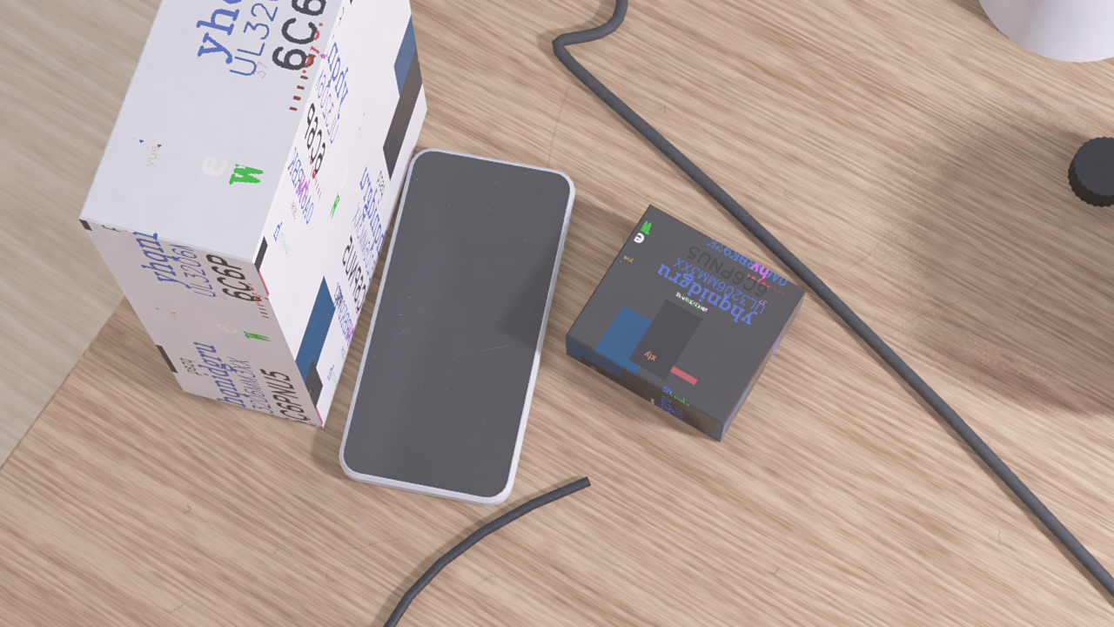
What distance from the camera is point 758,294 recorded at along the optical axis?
2.825 ft

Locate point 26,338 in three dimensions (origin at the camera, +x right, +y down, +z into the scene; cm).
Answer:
(-46.4, 2.2, 178.8)

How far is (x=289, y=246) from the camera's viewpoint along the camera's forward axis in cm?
73.0

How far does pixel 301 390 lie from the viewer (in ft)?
2.700

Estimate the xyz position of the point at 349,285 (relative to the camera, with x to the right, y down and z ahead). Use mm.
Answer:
(-86, -12, 850)

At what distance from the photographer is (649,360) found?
85.2 centimetres

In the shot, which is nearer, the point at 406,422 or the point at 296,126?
the point at 296,126

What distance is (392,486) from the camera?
85.8cm

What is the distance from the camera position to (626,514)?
2.813 ft

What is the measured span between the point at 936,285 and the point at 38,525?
397 mm

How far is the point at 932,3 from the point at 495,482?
302mm

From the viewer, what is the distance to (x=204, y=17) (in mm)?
717

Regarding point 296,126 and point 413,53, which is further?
point 413,53

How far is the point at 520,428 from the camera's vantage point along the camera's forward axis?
86.2 centimetres

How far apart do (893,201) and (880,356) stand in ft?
0.241

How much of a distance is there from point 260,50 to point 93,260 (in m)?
1.142

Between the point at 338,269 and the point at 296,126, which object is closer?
the point at 296,126

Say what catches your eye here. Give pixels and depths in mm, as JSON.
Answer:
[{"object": "box", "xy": [684, 322], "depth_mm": 857}]
